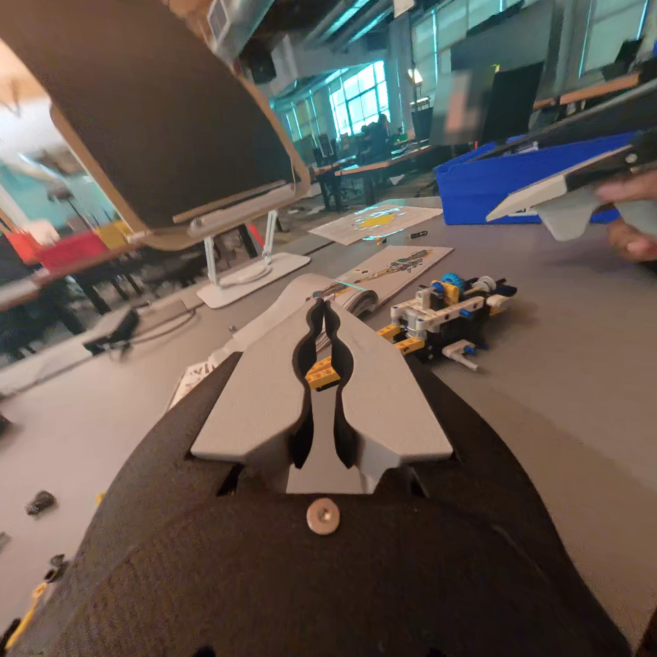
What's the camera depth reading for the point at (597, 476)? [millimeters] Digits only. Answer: 142
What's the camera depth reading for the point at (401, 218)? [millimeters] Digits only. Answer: 664
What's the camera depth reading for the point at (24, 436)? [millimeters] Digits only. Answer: 322
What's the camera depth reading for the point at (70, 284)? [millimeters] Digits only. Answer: 1664
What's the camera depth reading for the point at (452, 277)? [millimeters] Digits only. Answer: 234
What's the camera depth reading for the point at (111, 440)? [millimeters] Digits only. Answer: 274
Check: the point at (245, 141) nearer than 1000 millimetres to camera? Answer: Yes
